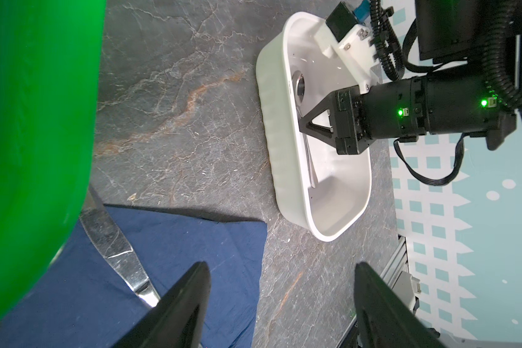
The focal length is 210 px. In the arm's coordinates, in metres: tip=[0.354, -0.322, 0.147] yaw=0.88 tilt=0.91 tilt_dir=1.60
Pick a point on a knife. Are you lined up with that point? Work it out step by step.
Knife: pixel (114, 243)
Where the gripper would land if lowered vertically: (178, 225)
Gap right in the image ~ -0.045 m
Gap up in the image ~ -0.006 m
Image right, in the arm's axes = (cos(yaw), sin(yaw)) = (cos(0.88), sin(0.88)) = (0.637, 0.771)
Image up, in the arm's axes = (-sin(yaw), cos(yaw)) = (-0.771, 0.637)
Move = gap right * image right + gap up * image up = -0.045 * (0.637, 0.771) + (-0.006) * (-0.771, 0.637) = (-0.024, -0.039) m
New position = tip + move = (0.354, -0.322) + (-0.024, -0.039) = (0.330, -0.361) m
Distance to move = sqrt((-0.024)**2 + (-0.039)**2) = 0.046 m
Lined up (within 0.02 m)? 0.046 >= 0.02, so no
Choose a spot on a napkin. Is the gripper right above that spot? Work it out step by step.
Napkin: pixel (188, 233)
Where the gripper would land if lowered vertically: (178, 225)
Gap right in the image ~ 0.008 m
Gap up in the image ~ -0.008 m
Image right, in the arm's axes = (cos(yaw), sin(yaw)) = (cos(0.88), sin(0.88)) = (0.637, 0.771)
Image up, in the arm's axes = (-sin(yaw), cos(yaw)) = (-0.771, 0.637)
Move = gap right * image right + gap up * image up = 0.008 * (0.637, 0.771) + (-0.008) * (-0.771, 0.637) = (0.011, 0.001) m
New position = tip + move = (0.354, -0.322) + (0.011, 0.001) = (0.365, -0.321) m
Distance to move = sqrt(0.011**2 + 0.001**2) = 0.011 m
Lined up (within 0.02 m)? 0.011 < 0.02, so yes
